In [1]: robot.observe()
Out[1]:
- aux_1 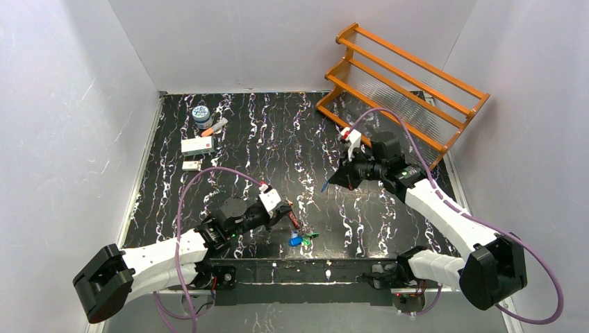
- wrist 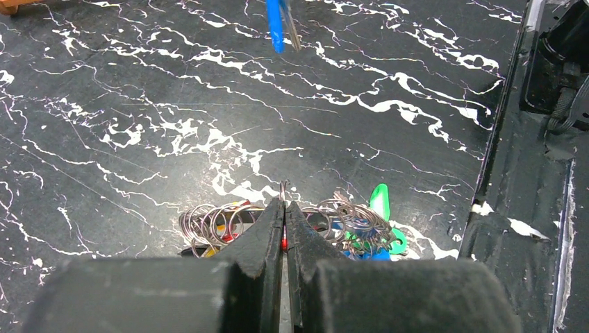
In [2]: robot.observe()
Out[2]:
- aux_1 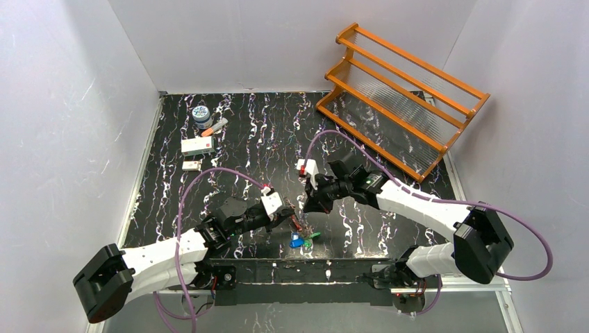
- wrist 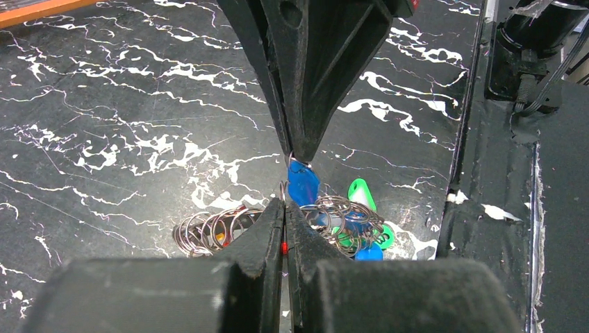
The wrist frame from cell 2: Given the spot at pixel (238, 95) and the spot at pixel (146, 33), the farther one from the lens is the spot at pixel (146, 33).
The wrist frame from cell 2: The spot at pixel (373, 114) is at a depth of 31.1 cm.
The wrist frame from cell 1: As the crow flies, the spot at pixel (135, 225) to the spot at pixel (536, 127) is 39.3 cm.
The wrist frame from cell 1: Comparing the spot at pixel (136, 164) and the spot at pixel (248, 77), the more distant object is the spot at pixel (248, 77).
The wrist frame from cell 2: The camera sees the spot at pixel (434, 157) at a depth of 28.5 cm.
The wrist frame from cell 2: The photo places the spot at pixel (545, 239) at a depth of 24.3 cm.
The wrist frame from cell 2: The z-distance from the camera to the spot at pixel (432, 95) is 32.0 cm.
